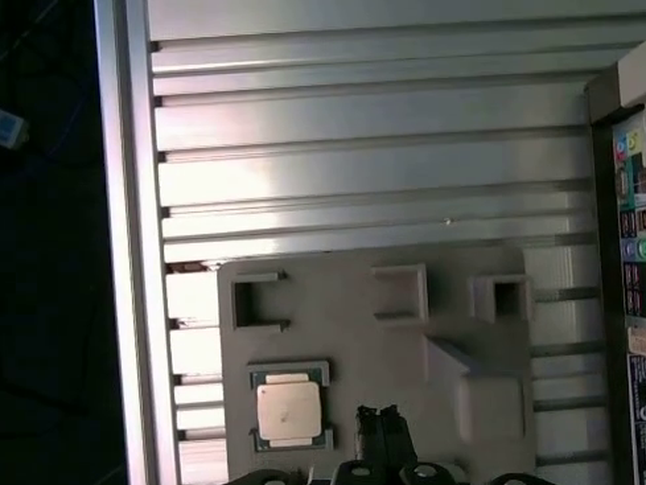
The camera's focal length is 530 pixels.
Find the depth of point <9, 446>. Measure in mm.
1207 mm

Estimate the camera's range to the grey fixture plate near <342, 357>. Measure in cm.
36.5 cm

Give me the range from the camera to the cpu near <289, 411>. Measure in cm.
34.9 cm

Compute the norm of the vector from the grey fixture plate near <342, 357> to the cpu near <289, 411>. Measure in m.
0.051 m

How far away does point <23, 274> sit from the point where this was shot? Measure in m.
1.214 m

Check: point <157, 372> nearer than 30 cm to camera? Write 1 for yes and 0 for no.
0

